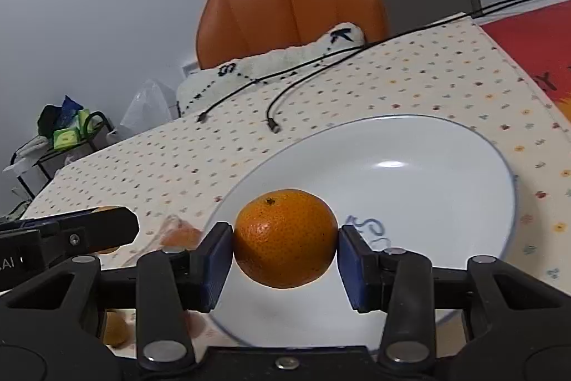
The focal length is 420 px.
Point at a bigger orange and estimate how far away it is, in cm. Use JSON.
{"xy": [286, 231], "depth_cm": 12.7}
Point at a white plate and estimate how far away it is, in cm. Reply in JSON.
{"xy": [421, 183], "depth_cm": 28.2}
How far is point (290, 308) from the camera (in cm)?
24.1
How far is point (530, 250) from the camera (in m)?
0.206
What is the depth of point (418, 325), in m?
0.064
